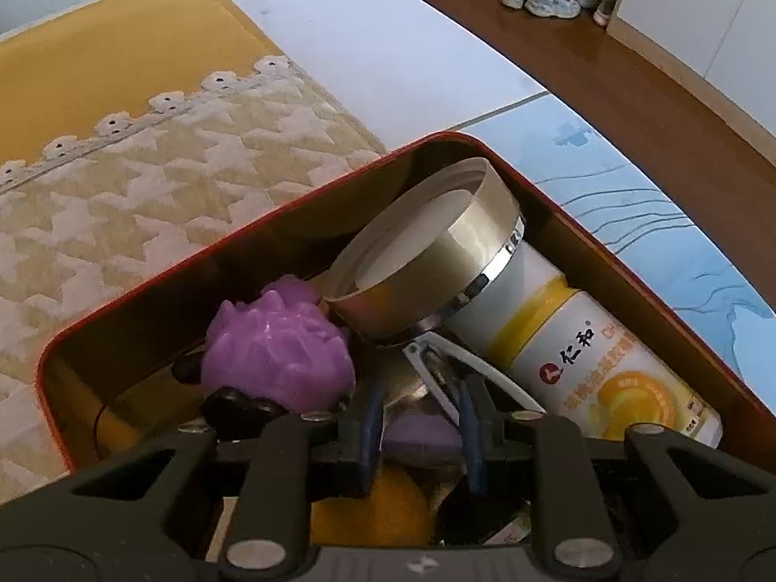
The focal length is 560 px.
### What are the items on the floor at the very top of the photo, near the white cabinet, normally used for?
Wearing on the feet

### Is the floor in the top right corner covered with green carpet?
No, it's brown.

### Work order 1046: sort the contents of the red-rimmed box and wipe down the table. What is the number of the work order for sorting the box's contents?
The work order number is 1046.

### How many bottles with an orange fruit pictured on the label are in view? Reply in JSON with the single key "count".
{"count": 1}

### 3 in of clearance, enough for the purple spiky ball located at 278,349? Return JSON.
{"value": true}

